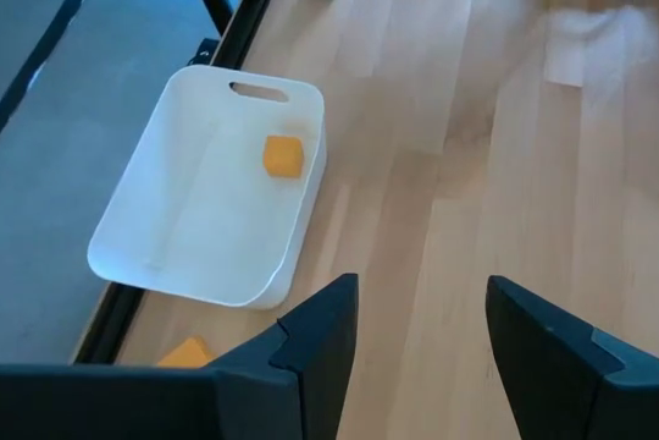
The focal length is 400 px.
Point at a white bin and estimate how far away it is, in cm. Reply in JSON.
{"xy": [201, 231], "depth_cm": 38.6}
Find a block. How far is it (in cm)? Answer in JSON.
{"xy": [282, 154], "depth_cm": 38.4}
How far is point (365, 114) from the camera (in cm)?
43.7
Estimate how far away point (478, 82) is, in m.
0.454
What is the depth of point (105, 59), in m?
1.568
